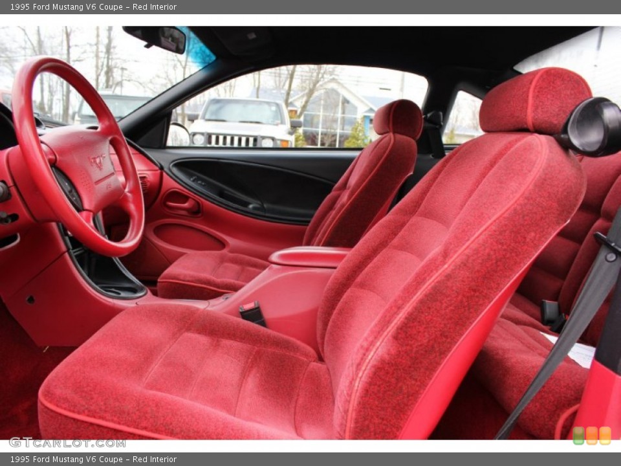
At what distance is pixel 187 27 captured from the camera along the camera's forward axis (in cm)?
200

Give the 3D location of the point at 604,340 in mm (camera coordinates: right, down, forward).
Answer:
(525, 192, 930)

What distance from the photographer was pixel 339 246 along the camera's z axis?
71.3 inches

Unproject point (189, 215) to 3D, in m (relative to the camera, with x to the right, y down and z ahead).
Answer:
(-0.61, -0.09, 2.65)

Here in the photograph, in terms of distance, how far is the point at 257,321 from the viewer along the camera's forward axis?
150 centimetres

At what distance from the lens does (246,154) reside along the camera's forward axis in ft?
9.15

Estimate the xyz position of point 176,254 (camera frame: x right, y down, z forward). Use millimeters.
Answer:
(-660, 107, 2574)

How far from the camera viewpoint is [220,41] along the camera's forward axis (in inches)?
87.4

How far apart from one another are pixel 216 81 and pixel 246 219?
2.27ft

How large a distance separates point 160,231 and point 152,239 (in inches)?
2.9

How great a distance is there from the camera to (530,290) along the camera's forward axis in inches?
70.4

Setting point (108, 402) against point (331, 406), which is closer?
point (108, 402)

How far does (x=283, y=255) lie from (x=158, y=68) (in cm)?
134

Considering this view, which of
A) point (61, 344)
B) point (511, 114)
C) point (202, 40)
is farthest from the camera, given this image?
point (202, 40)

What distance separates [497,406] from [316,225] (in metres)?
1.18

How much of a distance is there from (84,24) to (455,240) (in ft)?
3.20

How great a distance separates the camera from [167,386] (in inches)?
40.6

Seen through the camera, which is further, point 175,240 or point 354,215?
point 175,240

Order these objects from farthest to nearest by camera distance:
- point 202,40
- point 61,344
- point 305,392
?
point 202,40 > point 61,344 > point 305,392

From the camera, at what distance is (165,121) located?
2625 mm

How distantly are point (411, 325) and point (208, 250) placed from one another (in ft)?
6.48

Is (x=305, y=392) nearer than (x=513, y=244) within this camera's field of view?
No

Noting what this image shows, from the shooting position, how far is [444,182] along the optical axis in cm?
116
